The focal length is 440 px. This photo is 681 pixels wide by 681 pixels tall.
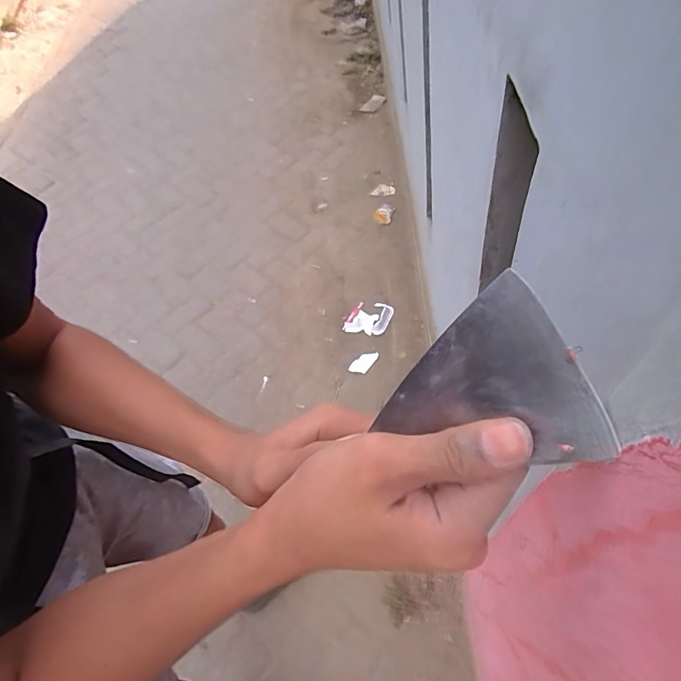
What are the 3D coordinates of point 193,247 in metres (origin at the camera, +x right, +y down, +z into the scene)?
(-0.694, -0.449, 2.120)

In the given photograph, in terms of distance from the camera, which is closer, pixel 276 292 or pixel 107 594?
pixel 107 594

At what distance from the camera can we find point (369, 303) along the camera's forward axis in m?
1.746

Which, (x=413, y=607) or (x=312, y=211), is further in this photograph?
(x=312, y=211)

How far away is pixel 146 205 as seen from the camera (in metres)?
2.444

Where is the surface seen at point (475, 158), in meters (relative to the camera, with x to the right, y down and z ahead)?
(0.273, -0.369, 0.857)

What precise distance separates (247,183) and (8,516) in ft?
7.364

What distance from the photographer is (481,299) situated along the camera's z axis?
0.163m

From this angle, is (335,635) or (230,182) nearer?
(335,635)

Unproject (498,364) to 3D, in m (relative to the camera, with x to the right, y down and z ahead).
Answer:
(0.061, 0.009, 0.164)

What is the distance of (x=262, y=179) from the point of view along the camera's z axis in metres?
2.343

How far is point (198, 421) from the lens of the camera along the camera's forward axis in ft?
1.066

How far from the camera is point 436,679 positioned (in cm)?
105.8

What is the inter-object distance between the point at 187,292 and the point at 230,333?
30.8 centimetres

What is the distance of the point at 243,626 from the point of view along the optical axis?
1203 mm

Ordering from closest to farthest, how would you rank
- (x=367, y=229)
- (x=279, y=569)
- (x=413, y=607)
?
(x=279, y=569) < (x=413, y=607) < (x=367, y=229)

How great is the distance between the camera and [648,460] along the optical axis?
0.389ft

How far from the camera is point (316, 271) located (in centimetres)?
192.9

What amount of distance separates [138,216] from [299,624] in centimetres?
213.0

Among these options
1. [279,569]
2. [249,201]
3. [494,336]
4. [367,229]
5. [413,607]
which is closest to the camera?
[494,336]

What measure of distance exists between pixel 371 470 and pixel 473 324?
72 millimetres

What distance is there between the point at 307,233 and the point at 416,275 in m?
0.612

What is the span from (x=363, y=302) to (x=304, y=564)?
1583 mm
